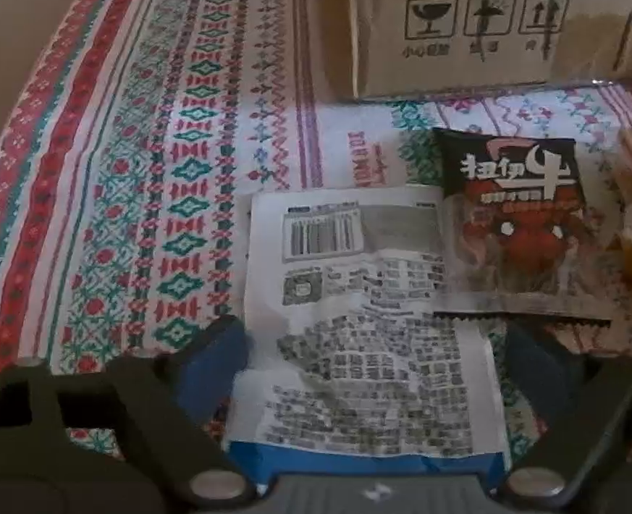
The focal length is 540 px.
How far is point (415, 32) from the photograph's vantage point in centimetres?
19.3

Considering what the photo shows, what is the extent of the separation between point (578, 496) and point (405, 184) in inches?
6.05

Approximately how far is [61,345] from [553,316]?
6.40 inches

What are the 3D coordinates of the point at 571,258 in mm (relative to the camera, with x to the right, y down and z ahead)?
(80, 2, 157)

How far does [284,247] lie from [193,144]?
0.065 meters

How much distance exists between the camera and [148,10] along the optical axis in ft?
0.962

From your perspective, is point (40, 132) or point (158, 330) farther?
point (40, 132)

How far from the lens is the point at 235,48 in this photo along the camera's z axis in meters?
0.262

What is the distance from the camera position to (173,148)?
0.216m

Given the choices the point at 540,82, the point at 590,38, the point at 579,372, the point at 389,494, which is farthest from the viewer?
the point at 540,82

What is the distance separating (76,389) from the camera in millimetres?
88

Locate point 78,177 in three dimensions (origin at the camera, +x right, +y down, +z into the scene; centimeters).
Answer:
(-10.3, -3.1, 21.4)

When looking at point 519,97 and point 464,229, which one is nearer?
point 464,229

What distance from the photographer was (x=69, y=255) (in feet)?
0.632

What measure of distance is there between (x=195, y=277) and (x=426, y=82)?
0.404ft

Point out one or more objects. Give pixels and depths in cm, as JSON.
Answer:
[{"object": "white pack", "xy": [369, 328], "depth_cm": 16.7}]

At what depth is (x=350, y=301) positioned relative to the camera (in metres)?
0.174

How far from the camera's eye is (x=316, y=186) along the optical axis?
20.2cm
